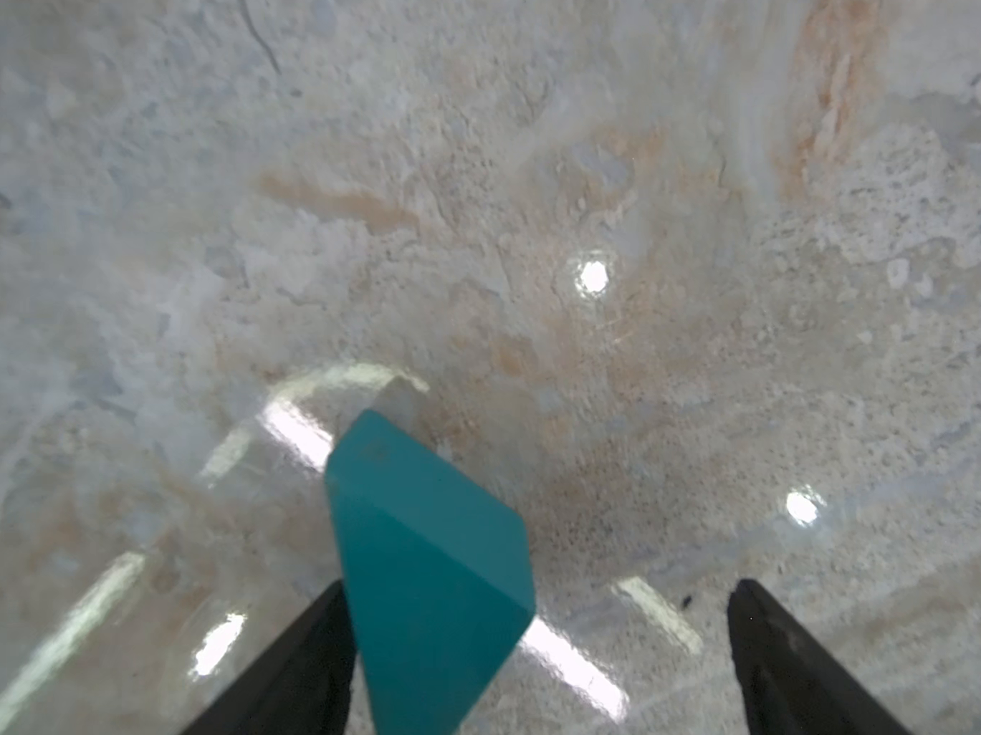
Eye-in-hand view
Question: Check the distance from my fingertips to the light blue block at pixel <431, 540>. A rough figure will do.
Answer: approximately 0.03 m

